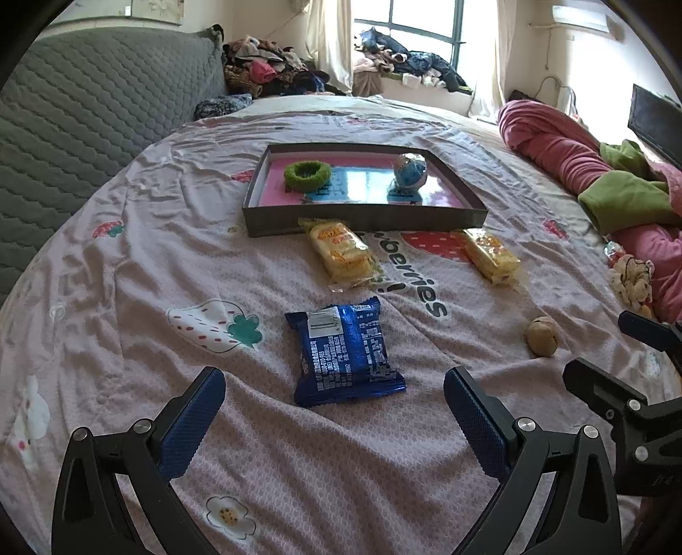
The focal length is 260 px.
depth at the spot at pixel (245, 272): 0.231 m
distance the spot at pixel (513, 119) to the spot at pixel (346, 192): 0.851 m
distance between the spot at pixel (358, 504) and the spot at pixel (364, 252): 0.187 m
the spot at pixel (504, 345) depth value: 0.179 m
